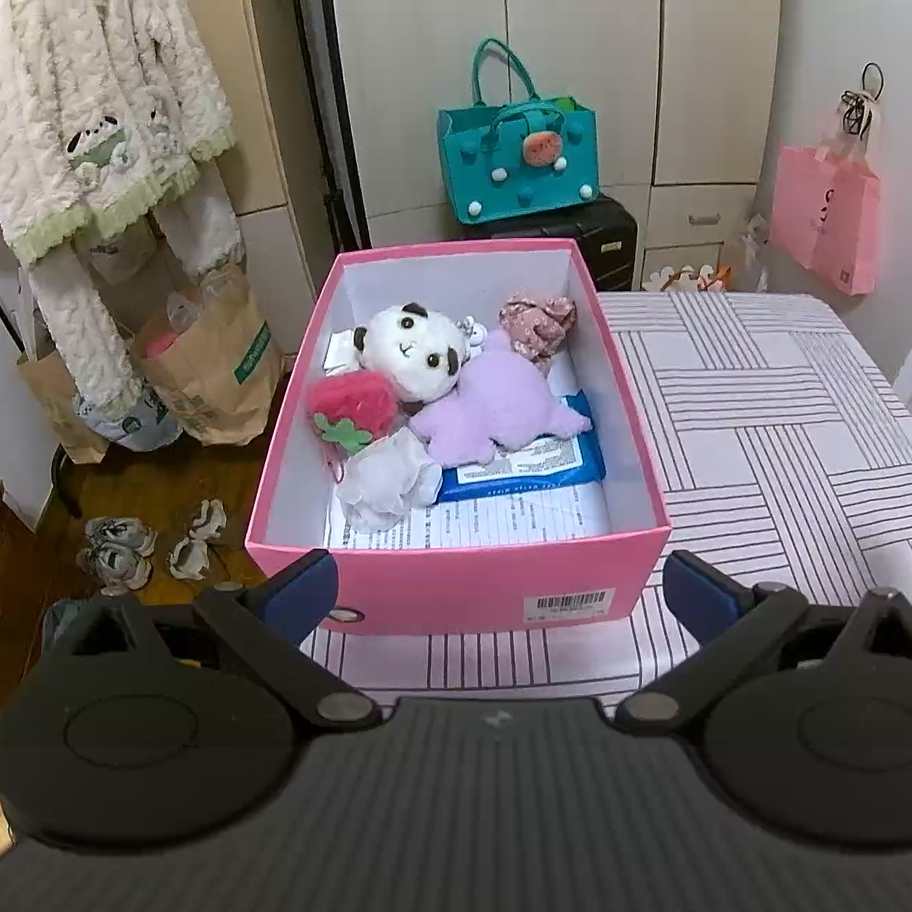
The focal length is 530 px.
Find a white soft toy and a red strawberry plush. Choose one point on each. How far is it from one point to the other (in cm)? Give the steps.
White soft toy: at (412, 356), depth ≈ 34.3 cm
Red strawberry plush: at (350, 407), depth ≈ 32.7 cm
Difference across the image ≈ 5.2 cm
Depth difference = 34.3 - 32.7 = 1.6 cm
Distance = √(difference across the image² + depth difference²) = √(5.2² + 1.6²) = 5.4 cm
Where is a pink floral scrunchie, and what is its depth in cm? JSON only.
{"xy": [536, 323], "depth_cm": 39.6}
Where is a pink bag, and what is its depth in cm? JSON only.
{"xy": [827, 211], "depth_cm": 88.1}
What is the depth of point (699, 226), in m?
1.264
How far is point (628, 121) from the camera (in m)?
1.013
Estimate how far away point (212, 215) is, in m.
0.979
